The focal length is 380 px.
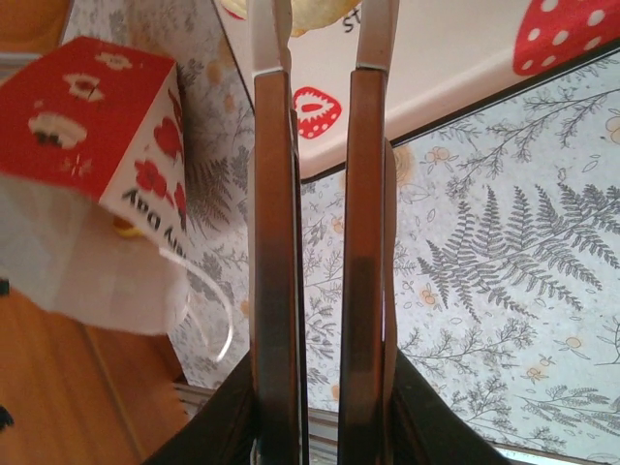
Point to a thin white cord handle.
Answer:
(230,310)

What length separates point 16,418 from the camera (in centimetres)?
65.3

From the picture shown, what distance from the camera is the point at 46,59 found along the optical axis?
1.215ft

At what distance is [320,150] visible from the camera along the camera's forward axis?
1.156ft

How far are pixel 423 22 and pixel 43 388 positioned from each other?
2.727ft

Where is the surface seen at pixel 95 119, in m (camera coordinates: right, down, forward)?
(-0.193, -0.104, 0.334)

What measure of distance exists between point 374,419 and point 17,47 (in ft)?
3.149

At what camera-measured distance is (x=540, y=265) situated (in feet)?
0.843

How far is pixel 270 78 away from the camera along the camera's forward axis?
0.273ft

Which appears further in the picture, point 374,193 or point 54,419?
point 54,419

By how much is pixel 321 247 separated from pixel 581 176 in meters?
0.235

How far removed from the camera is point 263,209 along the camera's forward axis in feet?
0.261

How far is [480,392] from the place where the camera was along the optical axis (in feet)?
1.052

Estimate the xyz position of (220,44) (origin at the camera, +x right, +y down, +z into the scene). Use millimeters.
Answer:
(-98, -207, 405)

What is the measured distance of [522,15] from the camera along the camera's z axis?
8.58 inches

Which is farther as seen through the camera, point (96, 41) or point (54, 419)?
point (54, 419)

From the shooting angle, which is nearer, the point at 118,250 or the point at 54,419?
the point at 118,250

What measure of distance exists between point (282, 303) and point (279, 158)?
31 mm
